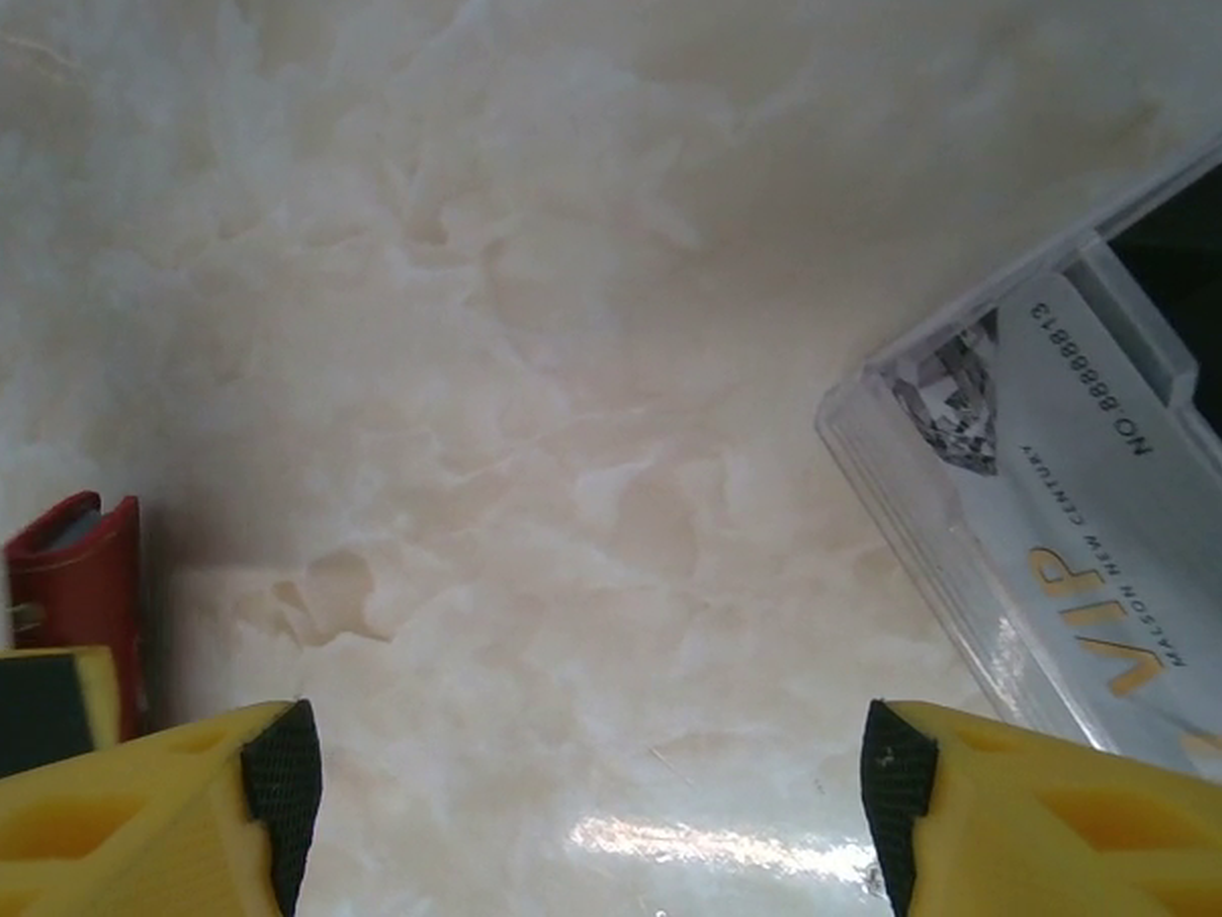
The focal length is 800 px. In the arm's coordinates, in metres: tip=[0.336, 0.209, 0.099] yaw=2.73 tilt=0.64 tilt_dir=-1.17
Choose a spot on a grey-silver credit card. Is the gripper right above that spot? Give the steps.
Grey-silver credit card: at (1073, 513)
Spot straight below the gripper: (783, 592)
Error right in the image ≈ 0.052 m
Error up in the image ≈ 0.023 m
Image right, in the arm's axes = (cos(yaw), sin(yaw)) = (cos(2.73), sin(2.73)) = (-0.916, 0.400)
Image up, in the arm's axes = (-sin(yaw), cos(yaw)) = (-0.400, -0.916)
Move = error right * image right + error up * image up = 0.052 * (-0.916, 0.400) + 0.023 * (-0.400, -0.916) = (-0.057, 0.000) m
New position = tip + move = (0.336, 0.209) + (-0.057, 0.000) = (0.279, 0.209) m
Length of the move = sqrt((-0.057)^2 + 0.000^2) = 0.057 m
Lined up (within 0.02 m)? 0.057 >= 0.02, so no
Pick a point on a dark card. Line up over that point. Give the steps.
Dark card: at (1190, 280)
Spot straight below the gripper: (783, 592)
Error right in the image ≈ 0.064 m
Error up in the image ≈ 0.055 m
Image right, in the arm's axes = (cos(yaw), sin(yaw)) = (cos(2.73), sin(2.73)) = (-0.916, 0.400)
Image up, in the arm's axes = (-sin(yaw), cos(yaw)) = (-0.400, -0.916)
Move = error right * image right + error up * image up = 0.064 * (-0.916, 0.400) + 0.055 * (-0.400, -0.916) = (-0.081, -0.025) m
New position = tip + move = (0.336, 0.209) + (-0.081, -0.025) = (0.255, 0.184) m
Length of the move = sqrt((-0.081)^2 + (-0.025)^2) = 0.085 m
Lined up before the move (within 0.02 m)? 0.085 >= 0.02, so no
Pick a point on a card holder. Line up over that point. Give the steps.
Card holder: at (77, 594)
Spot straight below the gripper: (783, 592)
Error right in the image ≈ -0.175 m
Error up in the image ≈ -0.010 m
Image right, in the arm's axes = (cos(yaw), sin(yaw)) = (cos(2.73), sin(2.73)) = (-0.916, 0.400)
Image up, in the arm's axes = (-sin(yaw), cos(yaw)) = (-0.400, -0.916)
Move = error right * image right + error up * image up = -0.175 * (-0.916, 0.400) + (-0.010) * (-0.400, -0.916) = (0.164, -0.061) m
New position = tip + move = (0.336, 0.209) + (0.164, -0.061) = (0.500, 0.148) m
Length of the move = sqrt(0.164^2 + (-0.061)^2) = 0.175 m
Lined up before the move (within 0.02 m)? 0.175 >= 0.02, so no
